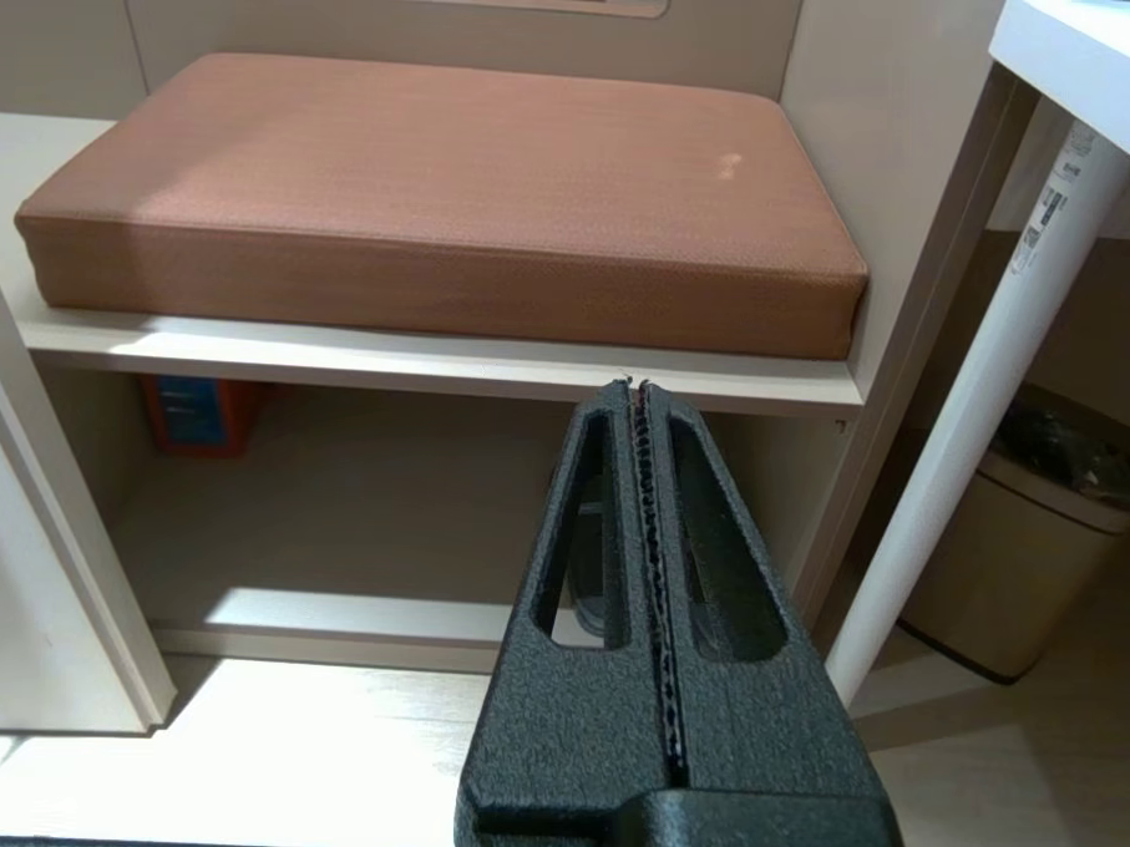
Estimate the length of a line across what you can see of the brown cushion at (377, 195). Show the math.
Physical size: about 66.0 cm
Endpoints: (55, 173), (845, 228)
Apparent size = sqrt((845 - 55)^2 + (228 - 173)^2) = 792 px
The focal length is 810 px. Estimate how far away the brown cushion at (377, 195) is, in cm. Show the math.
Distance = focal length * physical size / apparent size = 810 * 66.0 / 792 = 67.5 cm
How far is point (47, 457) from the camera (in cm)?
61.7
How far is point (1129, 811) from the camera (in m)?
0.842
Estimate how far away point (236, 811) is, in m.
0.785
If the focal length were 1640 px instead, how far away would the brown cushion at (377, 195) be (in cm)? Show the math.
Distance = focal length * physical size / apparent size = 1640 * 66.0 / 792 = 136.7 cm
